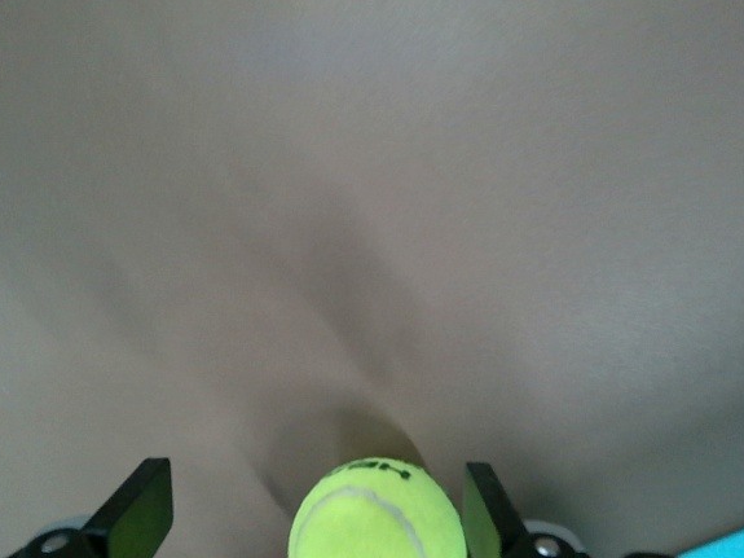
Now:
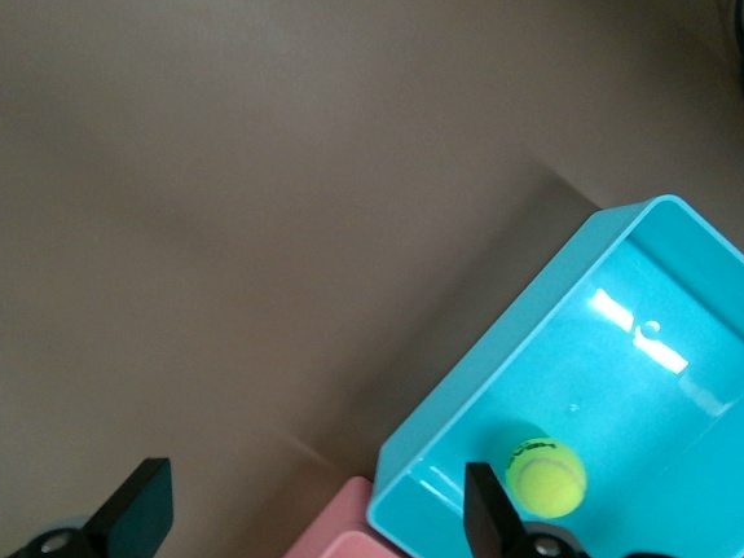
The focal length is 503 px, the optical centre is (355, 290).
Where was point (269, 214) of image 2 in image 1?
[534, 12]
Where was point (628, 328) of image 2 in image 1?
out of view
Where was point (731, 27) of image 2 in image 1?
out of view
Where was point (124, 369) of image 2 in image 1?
[94, 277]
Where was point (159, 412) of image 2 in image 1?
[142, 385]
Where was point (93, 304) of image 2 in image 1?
[64, 116]
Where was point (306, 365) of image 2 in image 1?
[483, 388]
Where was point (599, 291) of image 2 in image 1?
out of view
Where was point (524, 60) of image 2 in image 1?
out of view
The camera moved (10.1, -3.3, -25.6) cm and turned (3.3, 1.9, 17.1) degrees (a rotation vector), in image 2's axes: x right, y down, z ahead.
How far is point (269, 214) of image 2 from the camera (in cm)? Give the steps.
In image 1: (534, 12)
Lens distortion: small
With the camera's turn undone = (534, 12) rotated by (-3.3, -1.9, -17.1) degrees = (429, 15)
Parallax in y = 15 - 214 = -199 px
Pixels from centre = 15 - 290 = -275 px
Depth = (focal length × move down - pixels from centre × move ahead) / parallax = (503 × (-3.3) - (-275) × (-25.6)) / (-199) = (-1659.9 - 7040) / (-199) = -8699.9 / (-199) = 43.7 cm
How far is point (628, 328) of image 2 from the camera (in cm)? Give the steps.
In image 1: out of view, so can't triangulate
Depth by eye ≈ 44.6 cm
